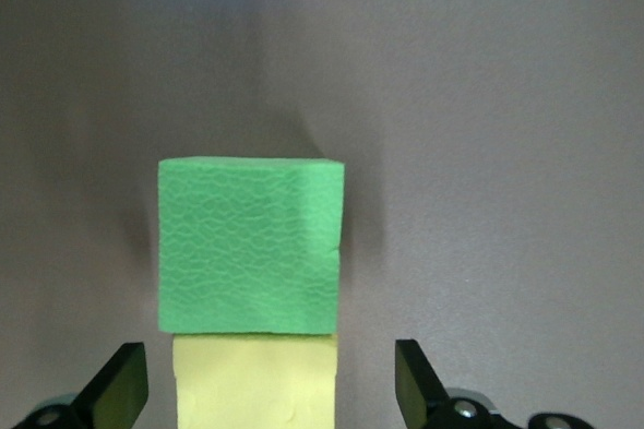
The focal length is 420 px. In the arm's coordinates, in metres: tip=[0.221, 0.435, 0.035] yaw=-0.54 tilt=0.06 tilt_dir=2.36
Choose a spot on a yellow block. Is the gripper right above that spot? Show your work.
Yellow block: pixel (257, 393)
Going straight down, the gripper lands at: (271, 346)
Offset right in the picture ≈ -0.003 m
Offset up in the picture ≈ -0.008 m
Picture right, in the arm's axes = (cos(yaw), sin(yaw)) = (cos(-0.54), sin(-0.54)) = (0.858, -0.514)
Picture up, in the arm's axes = (-sin(yaw), cos(yaw)) = (0.514, 0.858)
Move = offset right · picture right + offset up · picture up = -0.003 · (0.858, -0.514) + (-0.008) · (0.514, 0.858) = (-0.007, -0.005) m
Target = tip + move = (0.221, 0.435) + (-0.007, -0.005) = (0.214, 0.430) m
Length of the move = √((-0.007)² + (-0.005)²) = 0.009 m
Lined up (within 0.02 m)? 0.009 < 0.02, so yes
